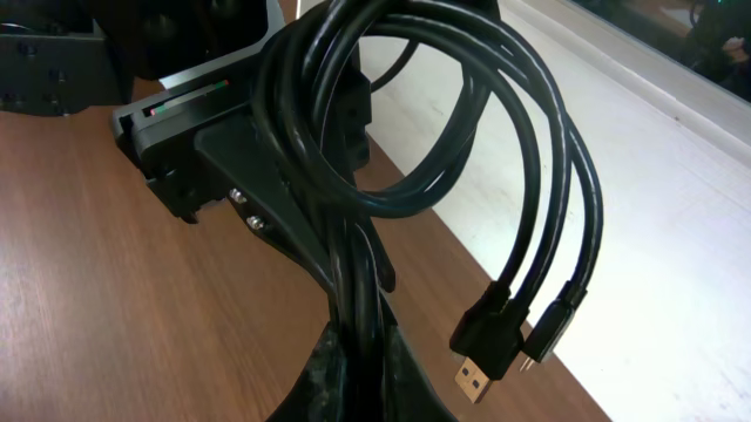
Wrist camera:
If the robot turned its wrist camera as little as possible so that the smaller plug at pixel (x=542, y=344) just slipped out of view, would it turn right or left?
left
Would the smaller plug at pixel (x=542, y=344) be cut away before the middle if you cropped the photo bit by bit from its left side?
no
